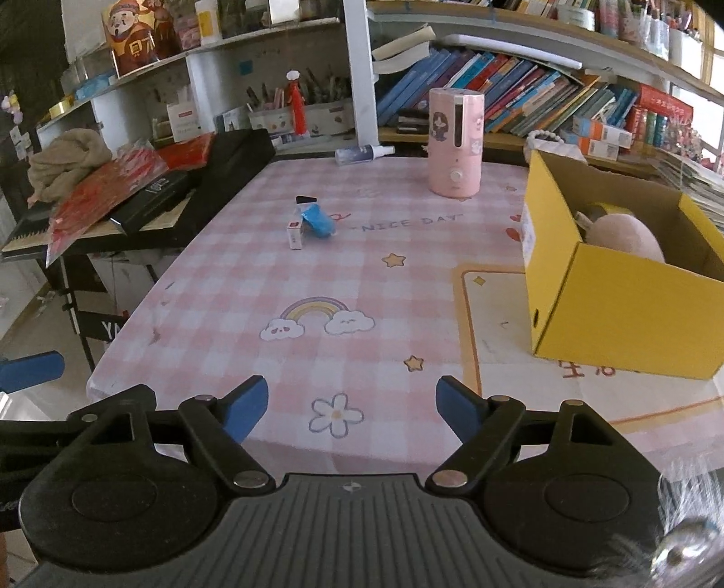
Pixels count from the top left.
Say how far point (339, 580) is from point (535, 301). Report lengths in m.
approx. 0.311 meters
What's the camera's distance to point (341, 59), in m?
approx. 0.759 meters
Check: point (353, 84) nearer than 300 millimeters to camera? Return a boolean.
false
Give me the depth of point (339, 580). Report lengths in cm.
approx. 3.4 centimeters
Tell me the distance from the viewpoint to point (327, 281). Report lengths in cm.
approx. 36.5 centimeters
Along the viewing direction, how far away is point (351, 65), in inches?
approx. 21.5 inches
